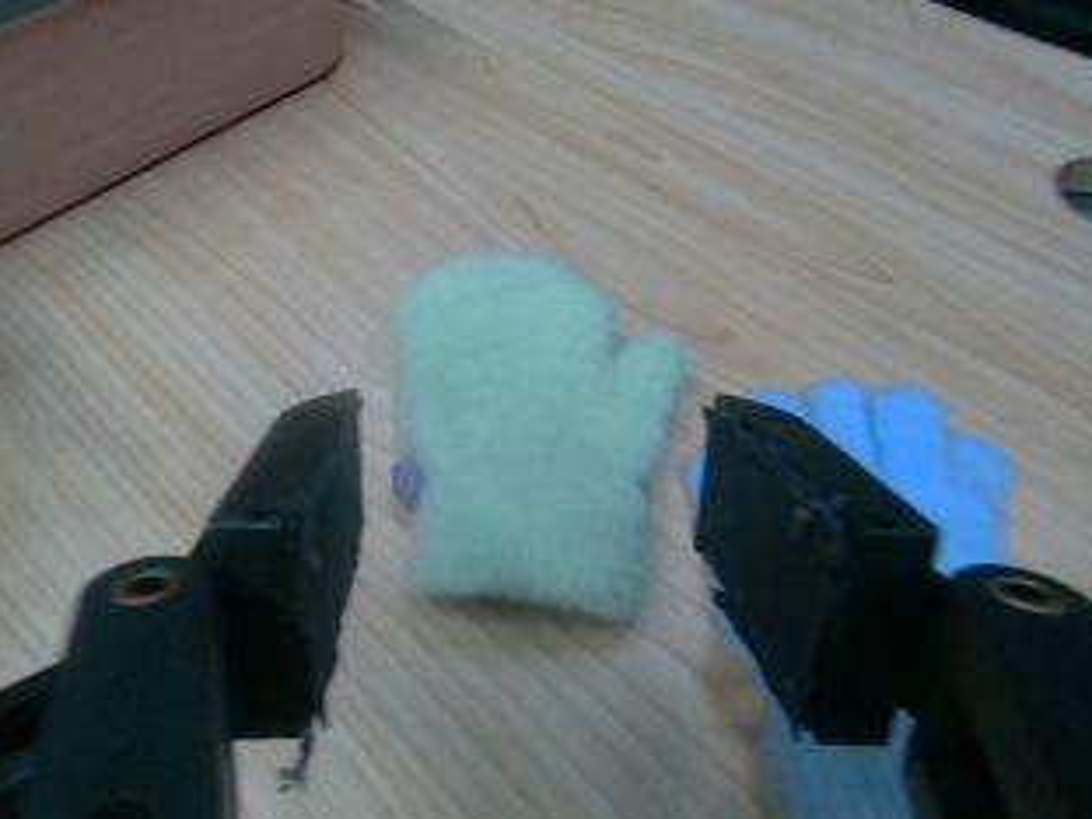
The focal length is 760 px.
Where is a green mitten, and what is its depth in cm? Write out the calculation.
Position in the image: (523, 428)
Endpoints: (401, 414), (658, 448)
Apparent size = sqrt((658 - 401)^2 + (448 - 414)^2) = 259 px
Physical size ≈ 7.2 cm
Depth = focal length * physical size / apparent size = 760 * 7.2 / 259 = 21.1 cm
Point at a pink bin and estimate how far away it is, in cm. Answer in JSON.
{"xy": [36, 106], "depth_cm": 25.7}
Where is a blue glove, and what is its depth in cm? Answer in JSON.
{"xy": [915, 442], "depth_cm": 21.4}
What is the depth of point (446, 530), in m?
0.195
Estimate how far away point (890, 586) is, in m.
0.070
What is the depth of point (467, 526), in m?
0.194
